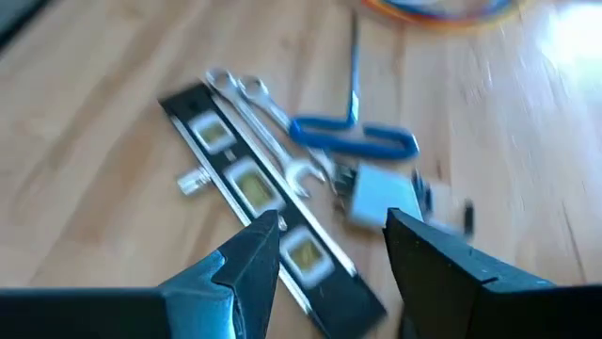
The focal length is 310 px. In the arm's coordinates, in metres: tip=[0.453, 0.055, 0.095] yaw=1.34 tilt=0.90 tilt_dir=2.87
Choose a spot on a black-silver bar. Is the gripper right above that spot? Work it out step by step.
Black-silver bar: pixel (255, 189)
Going straight down, the gripper lands at: (316, 275)
Offset right in the picture ≈ -0.042 m
Offset up in the picture ≈ 0.056 m
Picture right, in the arm's axes = (cos(yaw), sin(yaw)) = (cos(1.34), sin(1.34)) = (0.229, 0.973)
Picture up, in the arm's axes = (-sin(yaw), cos(yaw)) = (-0.973, 0.229)
Move = offset right * picture right + offset up * picture up = -0.042 * (0.229, 0.973) + 0.056 * (-0.973, 0.229) = (-0.064, -0.028) m
Target = tip + move = (0.453, 0.055) + (-0.064, -0.028) = (0.389, 0.027) m
Distance to move = sqrt((-0.064)^2 + (-0.028)^2) = 0.070 m
Lined up (within 0.02 m)? 0.070 >= 0.02, so no
